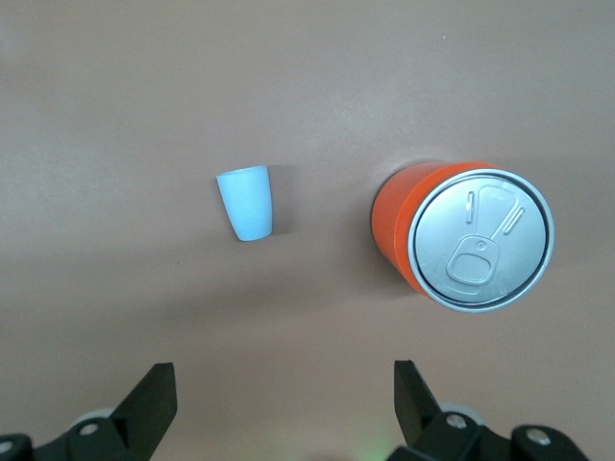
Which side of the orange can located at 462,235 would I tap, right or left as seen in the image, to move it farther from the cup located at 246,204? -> left
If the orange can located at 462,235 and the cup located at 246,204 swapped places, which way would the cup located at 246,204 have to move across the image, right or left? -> right
